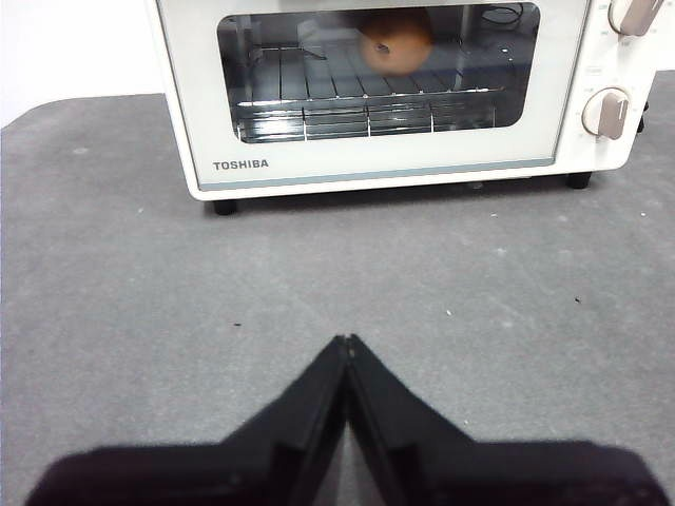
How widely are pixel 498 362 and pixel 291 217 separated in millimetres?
209

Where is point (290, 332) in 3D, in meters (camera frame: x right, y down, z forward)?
(-0.034, 0.048, 0.293)

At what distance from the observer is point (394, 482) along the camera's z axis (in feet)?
0.22

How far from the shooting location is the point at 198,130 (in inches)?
13.77

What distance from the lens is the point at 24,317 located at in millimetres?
309

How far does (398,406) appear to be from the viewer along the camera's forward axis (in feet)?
0.29

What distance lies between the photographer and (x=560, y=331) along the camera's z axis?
0.29m

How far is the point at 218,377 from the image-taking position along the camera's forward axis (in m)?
0.27

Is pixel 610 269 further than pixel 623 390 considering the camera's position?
Yes

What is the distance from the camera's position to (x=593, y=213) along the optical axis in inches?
15.57

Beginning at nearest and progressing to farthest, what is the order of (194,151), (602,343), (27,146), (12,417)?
1. (12,417)
2. (602,343)
3. (194,151)
4. (27,146)

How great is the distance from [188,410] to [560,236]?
0.29 metres

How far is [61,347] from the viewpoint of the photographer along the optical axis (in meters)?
0.29

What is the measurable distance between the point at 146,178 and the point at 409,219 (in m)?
0.26

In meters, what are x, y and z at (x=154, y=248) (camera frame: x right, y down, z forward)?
(-0.148, -0.004, 0.372)

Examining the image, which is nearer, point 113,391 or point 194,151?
point 113,391

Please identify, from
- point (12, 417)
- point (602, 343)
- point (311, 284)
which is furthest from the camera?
point (311, 284)

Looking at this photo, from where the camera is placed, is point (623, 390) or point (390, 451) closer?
point (390, 451)

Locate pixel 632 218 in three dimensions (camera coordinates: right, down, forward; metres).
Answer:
(0.231, -0.028, 0.388)

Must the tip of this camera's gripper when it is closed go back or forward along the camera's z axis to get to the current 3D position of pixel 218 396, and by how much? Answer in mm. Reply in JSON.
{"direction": "forward", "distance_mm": 133}

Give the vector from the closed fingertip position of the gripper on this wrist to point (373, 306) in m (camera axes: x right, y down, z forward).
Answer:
(0.017, 0.004, 0.186)

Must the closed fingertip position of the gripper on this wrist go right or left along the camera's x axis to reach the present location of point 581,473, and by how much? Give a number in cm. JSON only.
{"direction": "right", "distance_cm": 2.5}

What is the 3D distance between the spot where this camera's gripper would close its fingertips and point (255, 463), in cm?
7.0

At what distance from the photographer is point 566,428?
0.770 ft

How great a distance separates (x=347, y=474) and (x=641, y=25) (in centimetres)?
34.2

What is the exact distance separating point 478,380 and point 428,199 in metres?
0.20
